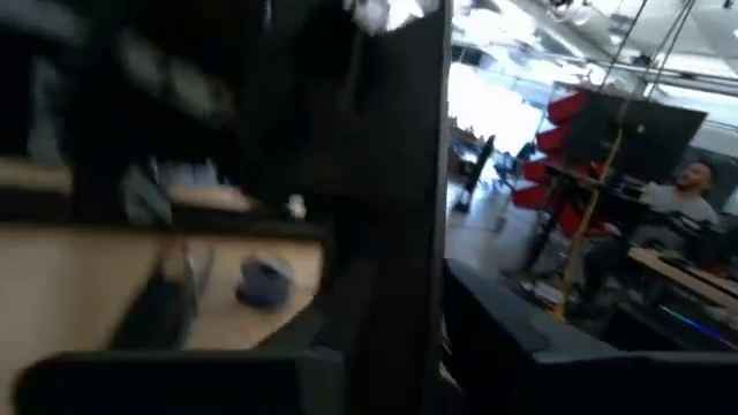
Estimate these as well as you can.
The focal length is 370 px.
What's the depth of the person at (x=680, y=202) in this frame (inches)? 76.9 inches
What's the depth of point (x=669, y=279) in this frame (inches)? 70.5 inches
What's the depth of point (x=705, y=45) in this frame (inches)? 122.0 inches
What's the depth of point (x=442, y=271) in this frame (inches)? 3.9 inches
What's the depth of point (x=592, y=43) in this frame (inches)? 140.2 inches
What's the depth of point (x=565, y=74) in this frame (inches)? 141.6 inches
